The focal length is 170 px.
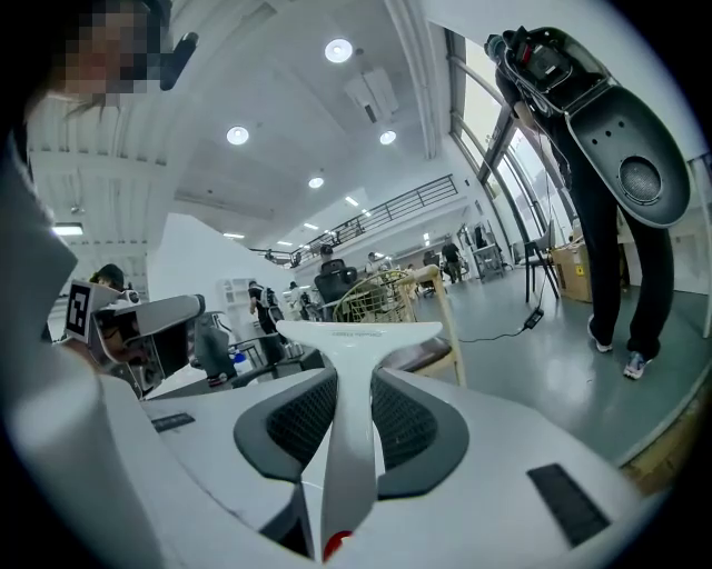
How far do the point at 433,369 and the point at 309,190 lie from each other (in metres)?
7.441

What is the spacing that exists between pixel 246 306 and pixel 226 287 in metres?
0.644

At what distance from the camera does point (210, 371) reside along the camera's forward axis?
1652 mm

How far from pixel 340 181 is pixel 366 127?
2.443 metres

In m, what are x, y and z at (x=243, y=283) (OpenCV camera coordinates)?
(-2.788, 0.047, 3.638)

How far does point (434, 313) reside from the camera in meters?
2.750

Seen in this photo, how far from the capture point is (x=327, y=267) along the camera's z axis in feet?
6.579

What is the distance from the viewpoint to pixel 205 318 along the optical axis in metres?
1.881

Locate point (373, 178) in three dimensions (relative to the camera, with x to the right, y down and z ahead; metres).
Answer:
(0.671, -4.239, 6.160)

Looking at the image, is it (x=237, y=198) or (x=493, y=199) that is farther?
(x=237, y=198)

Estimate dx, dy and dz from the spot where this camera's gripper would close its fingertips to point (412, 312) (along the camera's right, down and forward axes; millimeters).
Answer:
(290, 105, 714)

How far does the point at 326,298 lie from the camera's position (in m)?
1.982

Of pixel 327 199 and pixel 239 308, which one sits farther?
pixel 327 199

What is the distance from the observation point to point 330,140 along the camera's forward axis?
4.328 m

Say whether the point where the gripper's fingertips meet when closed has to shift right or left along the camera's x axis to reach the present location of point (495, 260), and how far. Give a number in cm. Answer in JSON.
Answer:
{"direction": "right", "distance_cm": 334.0}

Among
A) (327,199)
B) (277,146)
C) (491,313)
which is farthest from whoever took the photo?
(327,199)

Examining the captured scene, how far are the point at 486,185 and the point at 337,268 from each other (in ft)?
15.524

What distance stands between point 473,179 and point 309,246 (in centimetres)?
701.5

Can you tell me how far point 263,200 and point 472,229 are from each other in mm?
7874

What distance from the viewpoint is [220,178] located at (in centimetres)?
410.2

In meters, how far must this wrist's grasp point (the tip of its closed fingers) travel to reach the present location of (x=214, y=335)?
2.609

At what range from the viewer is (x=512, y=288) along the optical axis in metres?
2.138

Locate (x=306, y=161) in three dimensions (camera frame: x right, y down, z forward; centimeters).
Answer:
(-173.2, -415.5, 489.9)

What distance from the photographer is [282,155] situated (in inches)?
169.14

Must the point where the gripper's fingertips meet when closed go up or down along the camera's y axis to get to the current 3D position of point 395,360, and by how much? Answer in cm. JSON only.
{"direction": "down", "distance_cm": 22.6}

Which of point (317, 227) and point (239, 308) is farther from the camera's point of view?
point (317, 227)

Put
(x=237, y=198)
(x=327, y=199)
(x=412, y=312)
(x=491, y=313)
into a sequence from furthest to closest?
(x=327, y=199), (x=237, y=198), (x=491, y=313), (x=412, y=312)
